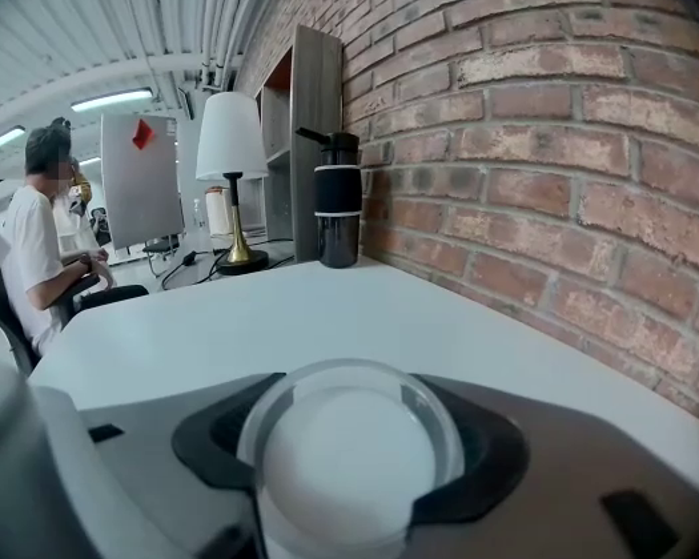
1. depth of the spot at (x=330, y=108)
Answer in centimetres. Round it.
I'd say 40 centimetres.
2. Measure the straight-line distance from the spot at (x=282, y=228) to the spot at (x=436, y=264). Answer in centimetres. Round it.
The distance is about 54 centimetres.
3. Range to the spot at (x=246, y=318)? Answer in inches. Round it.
Roughly 9 inches from the viewpoint.
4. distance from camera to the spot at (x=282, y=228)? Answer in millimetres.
Approximately 677 millimetres.
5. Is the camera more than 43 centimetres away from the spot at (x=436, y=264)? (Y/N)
N
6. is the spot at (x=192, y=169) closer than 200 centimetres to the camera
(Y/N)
Y
